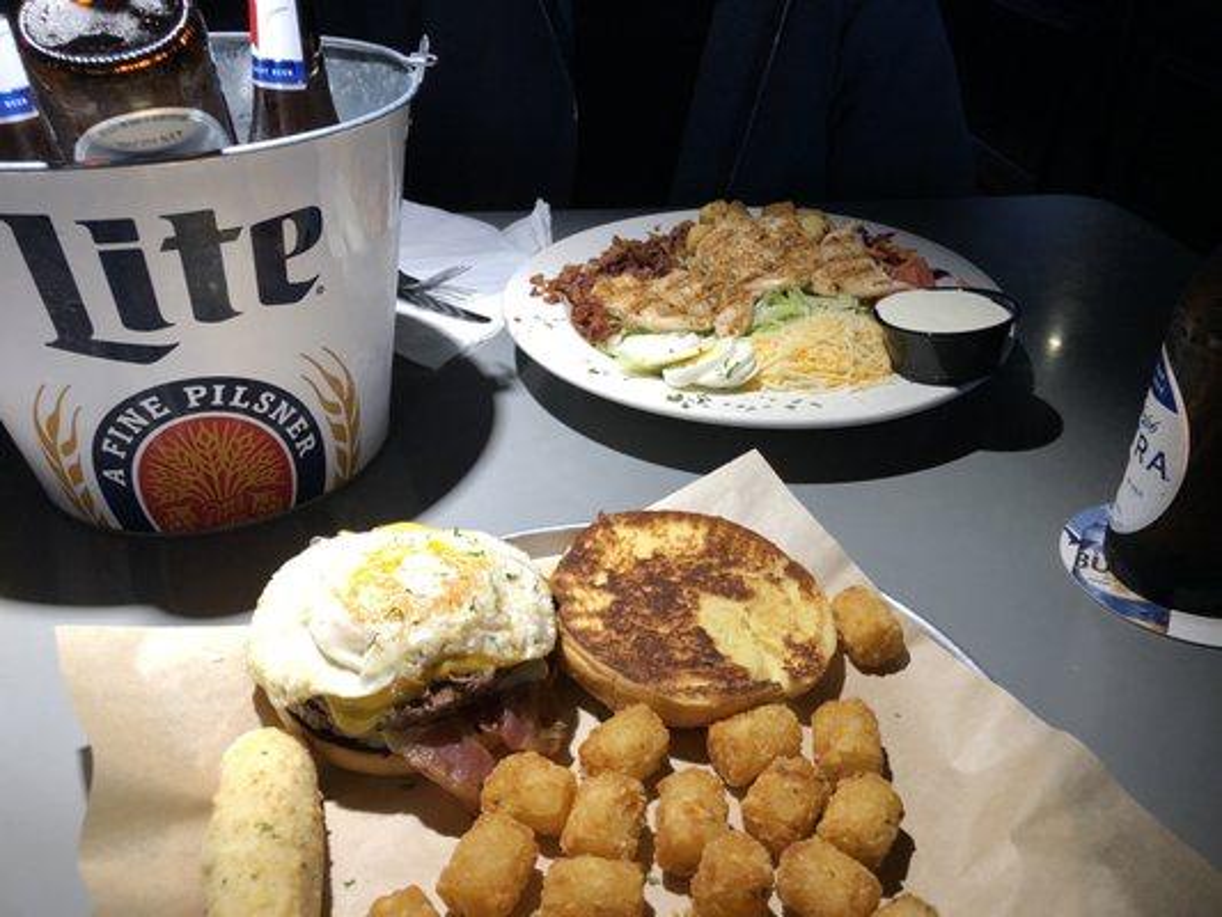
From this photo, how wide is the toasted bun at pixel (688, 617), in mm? That'd be about 123 millimeters.
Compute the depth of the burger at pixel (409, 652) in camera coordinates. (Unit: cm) Close to 59.5 centimeters.
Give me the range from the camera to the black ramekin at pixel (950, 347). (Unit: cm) Its depth is about 79.8 centimeters.
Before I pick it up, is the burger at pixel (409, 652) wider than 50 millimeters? yes
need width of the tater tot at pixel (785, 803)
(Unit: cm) 2.8 centimeters
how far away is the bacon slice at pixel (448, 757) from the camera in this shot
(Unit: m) Its depth is about 0.601 meters.
